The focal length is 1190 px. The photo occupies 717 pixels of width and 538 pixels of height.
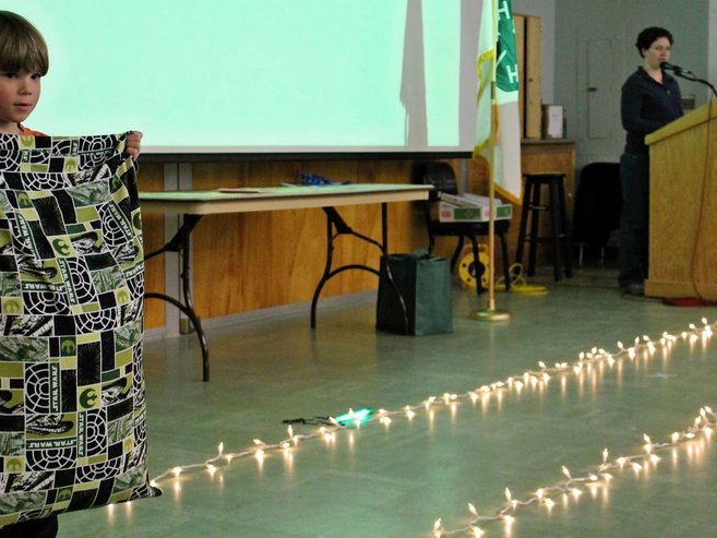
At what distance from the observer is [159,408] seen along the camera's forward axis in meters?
4.19

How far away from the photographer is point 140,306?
215 cm

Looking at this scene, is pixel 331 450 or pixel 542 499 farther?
pixel 331 450

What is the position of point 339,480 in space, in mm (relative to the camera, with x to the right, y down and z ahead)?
(-51, 582, 3268)

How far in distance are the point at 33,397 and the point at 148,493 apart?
29 centimetres

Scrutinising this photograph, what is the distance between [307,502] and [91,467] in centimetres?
111

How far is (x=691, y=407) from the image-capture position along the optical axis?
4135mm

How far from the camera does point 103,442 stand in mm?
2039

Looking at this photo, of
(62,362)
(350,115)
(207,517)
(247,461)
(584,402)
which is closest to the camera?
(62,362)

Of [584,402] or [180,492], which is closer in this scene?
[180,492]

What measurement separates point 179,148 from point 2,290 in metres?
3.57

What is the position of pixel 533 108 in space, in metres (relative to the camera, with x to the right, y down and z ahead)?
(1.31, -1.20, 8.89)

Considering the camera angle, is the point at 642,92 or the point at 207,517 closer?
the point at 207,517

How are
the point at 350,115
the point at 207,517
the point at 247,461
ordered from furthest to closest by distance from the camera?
the point at 350,115, the point at 247,461, the point at 207,517

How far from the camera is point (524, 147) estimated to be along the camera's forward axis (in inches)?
341

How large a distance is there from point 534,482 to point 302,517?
2.24ft

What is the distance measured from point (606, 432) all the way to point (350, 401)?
37.9 inches

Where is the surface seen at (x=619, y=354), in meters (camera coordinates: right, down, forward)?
(1.14, 0.37, 5.19)

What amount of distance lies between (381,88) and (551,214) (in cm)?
189

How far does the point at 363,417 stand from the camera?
13.1 ft

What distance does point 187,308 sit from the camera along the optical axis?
4.80 meters

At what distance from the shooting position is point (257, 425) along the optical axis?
393cm

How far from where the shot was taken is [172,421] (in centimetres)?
399
